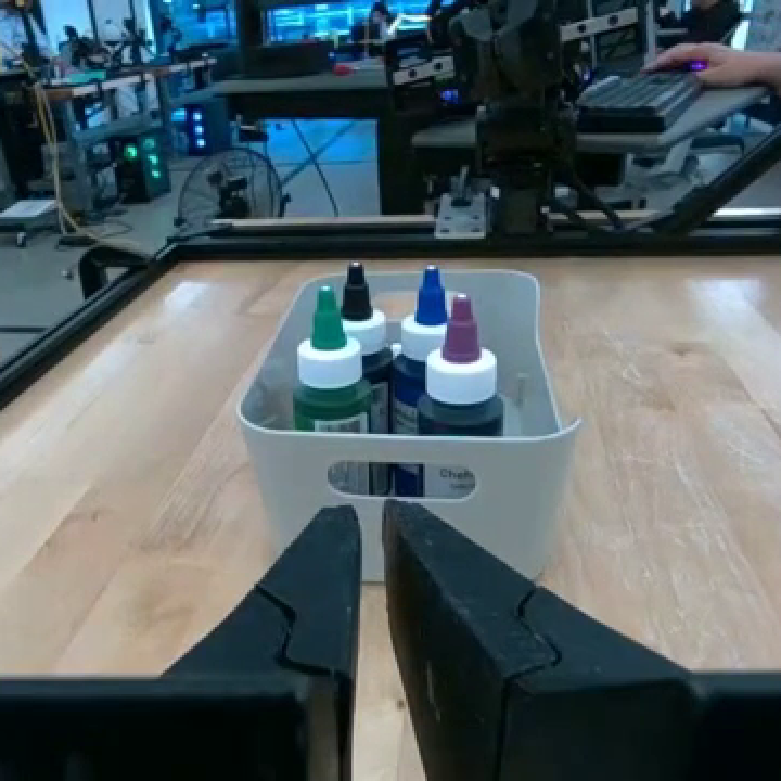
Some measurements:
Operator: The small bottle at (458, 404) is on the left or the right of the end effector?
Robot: Right, as far as I can tell.
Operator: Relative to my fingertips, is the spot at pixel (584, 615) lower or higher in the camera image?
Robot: The spot at pixel (584, 615) is lower in the camera image.
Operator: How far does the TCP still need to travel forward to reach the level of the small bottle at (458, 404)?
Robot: Looks like 0.169 m.
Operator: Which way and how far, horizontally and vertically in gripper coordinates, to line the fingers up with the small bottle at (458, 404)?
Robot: Go 0.054 m to the right and 0.044 m down.
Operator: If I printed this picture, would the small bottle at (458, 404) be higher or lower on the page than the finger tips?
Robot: In the picture, the small bottle at (458, 404) appears higher than the finger tips.
